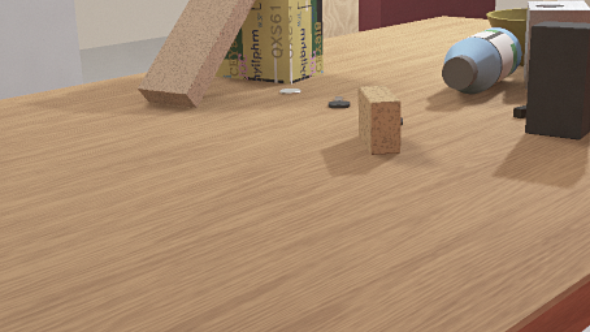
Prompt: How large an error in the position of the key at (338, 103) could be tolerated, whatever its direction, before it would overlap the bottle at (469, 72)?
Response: 9 cm

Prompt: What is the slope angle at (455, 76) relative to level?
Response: 90°

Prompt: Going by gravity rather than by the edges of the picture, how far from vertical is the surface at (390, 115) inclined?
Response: 0°

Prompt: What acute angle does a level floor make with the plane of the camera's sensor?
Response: 73°

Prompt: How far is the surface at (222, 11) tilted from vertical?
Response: 49°

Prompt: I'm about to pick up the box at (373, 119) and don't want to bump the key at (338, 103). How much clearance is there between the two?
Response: 9 cm

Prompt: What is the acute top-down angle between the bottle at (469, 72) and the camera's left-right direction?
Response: 60°

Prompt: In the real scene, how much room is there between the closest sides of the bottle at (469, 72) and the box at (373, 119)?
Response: 13 cm

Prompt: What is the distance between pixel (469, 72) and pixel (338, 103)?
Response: 12 cm

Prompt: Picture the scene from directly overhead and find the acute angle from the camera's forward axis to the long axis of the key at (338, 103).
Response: 13°

